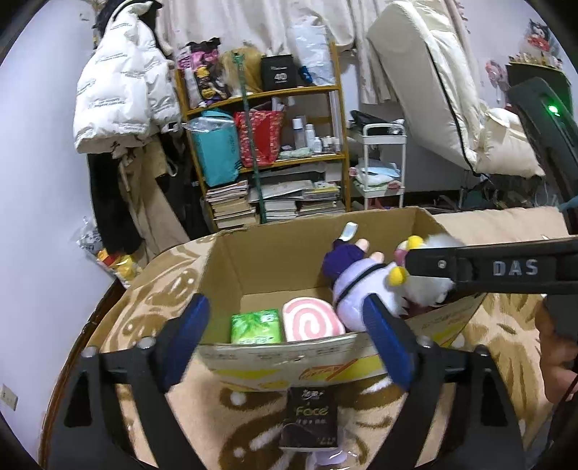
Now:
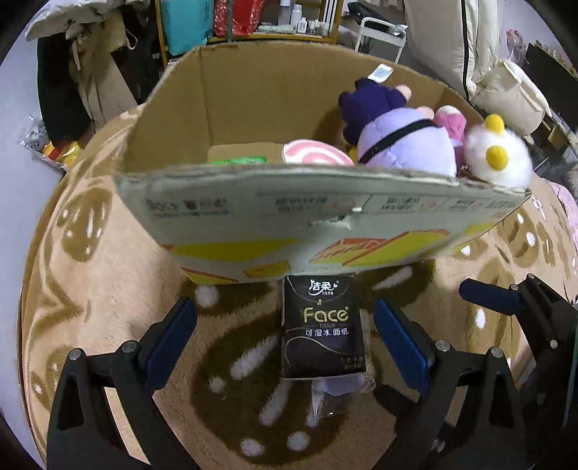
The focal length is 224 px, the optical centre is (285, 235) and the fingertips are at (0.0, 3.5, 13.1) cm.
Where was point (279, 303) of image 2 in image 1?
[286, 404]
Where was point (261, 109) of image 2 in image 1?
[273, 269]
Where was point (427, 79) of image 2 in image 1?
[397, 210]
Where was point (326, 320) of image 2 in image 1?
[311, 414]
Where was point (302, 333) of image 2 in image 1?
[293, 422]
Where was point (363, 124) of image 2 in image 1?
[335, 279]
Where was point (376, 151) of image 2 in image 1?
[339, 300]
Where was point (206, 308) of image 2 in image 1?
[237, 406]
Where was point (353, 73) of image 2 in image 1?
[334, 233]
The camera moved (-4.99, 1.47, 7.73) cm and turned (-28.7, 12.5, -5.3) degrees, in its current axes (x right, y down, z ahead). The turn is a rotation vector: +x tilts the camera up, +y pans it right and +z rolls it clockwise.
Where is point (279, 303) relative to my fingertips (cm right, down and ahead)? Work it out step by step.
Same point in image 1: (286, 404)
Lens distortion: noticeable, but triangulation still works here
Corrected for the turn = (286, 404) rotated by (28.7, -12.5, 5.3) degrees = (232, 267)
Disparity in x = 232 - 279 = -47 px
Pixels from centre = 232 - 285 = -53 px
Depth = (focal length * move right - pixels from centre * move ahead) / disparity = (224 * (-4.99) - (-53) * 7.73) / (-47) = (-1117.76 - (-409.69)) / (-47) = -708.07 / (-47) = 15.1 cm
Right of the camera ≈ -0.5 cm
Down from the camera ≈ 4.7 cm
From the fingertips = (right, down, depth) - fingertips = (-0.5, 4.7, 15.1) - (0.0, 3.5, 13.1) = (-0.5, 1.2, 2.0) cm
Between the fingers? no
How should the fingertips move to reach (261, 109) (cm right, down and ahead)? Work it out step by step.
Same point in image 1: (273, 269)
Lens distortion: too large to triangulate
Depth by eye ≈ 17.5 cm
Right of the camera ≈ -2.2 cm
Down from the camera ≈ -11.2 cm
From the fingertips = (right, down, depth) - fingertips = (-2.2, -11.2, 17.5) - (0.0, 3.5, 13.1) = (-2.2, -14.7, 4.4) cm
Between the fingers? no
